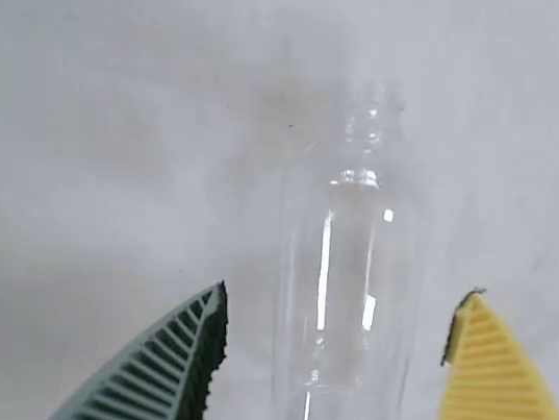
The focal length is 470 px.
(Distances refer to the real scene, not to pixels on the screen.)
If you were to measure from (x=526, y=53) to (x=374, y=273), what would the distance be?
0.258ft

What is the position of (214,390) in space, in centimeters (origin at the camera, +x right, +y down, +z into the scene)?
(-2.4, 6.8, 17.5)

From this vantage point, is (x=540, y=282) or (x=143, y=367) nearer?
(x=143, y=367)

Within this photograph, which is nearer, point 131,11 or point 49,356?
point 131,11

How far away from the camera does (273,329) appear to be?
0.166 meters

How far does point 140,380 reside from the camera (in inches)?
3.56

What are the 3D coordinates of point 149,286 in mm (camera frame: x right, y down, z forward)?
(-45, 26, 160)

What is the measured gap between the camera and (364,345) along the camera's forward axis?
16.9cm

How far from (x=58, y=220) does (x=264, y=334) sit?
8.0 centimetres

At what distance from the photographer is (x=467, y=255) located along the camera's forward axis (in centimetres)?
15.7

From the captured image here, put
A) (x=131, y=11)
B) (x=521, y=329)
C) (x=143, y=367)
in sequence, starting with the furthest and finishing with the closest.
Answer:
(x=521, y=329)
(x=131, y=11)
(x=143, y=367)

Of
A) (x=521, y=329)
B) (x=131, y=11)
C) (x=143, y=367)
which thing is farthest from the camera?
(x=521, y=329)

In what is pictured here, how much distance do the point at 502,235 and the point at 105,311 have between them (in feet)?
0.448

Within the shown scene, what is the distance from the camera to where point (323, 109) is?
14.2cm

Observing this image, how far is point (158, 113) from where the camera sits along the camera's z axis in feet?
0.465

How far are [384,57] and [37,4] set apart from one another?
99 millimetres

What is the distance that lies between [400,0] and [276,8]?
3.4 cm

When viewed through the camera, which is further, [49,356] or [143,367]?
[49,356]

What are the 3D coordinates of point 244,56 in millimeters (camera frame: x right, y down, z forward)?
(-10, -44, 137)

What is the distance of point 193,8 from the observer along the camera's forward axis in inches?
5.24

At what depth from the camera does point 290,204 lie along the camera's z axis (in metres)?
0.151

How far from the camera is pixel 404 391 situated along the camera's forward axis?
0.576 feet

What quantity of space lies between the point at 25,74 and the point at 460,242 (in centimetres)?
14.4
